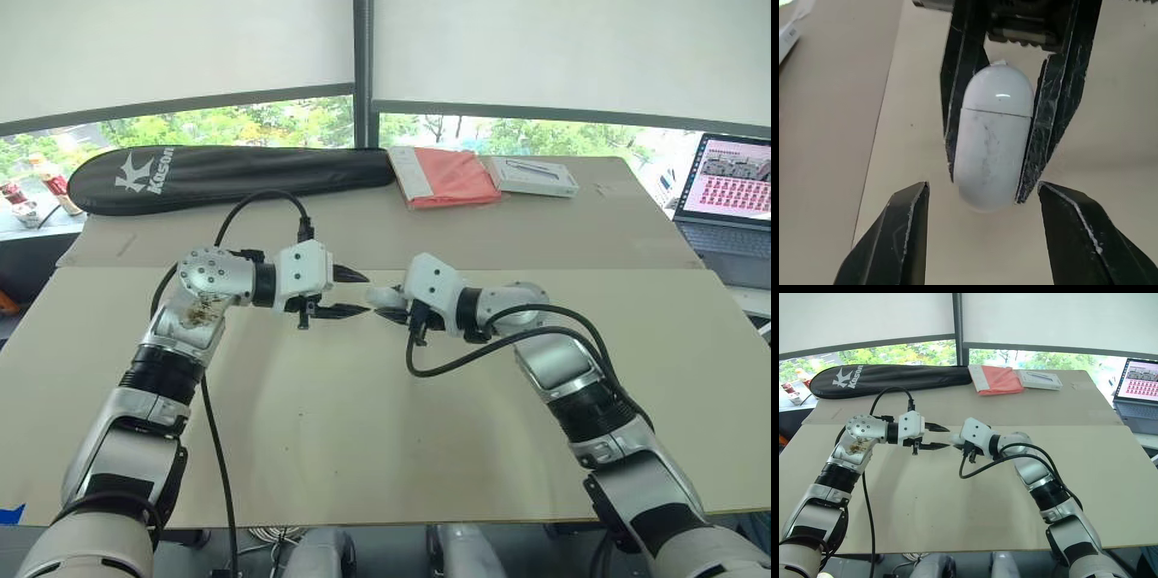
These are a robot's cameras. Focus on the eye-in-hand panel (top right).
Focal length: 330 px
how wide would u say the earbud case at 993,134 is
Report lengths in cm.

2.1cm.

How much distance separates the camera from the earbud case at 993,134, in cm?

9.9cm.

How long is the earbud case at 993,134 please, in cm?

4.6cm.

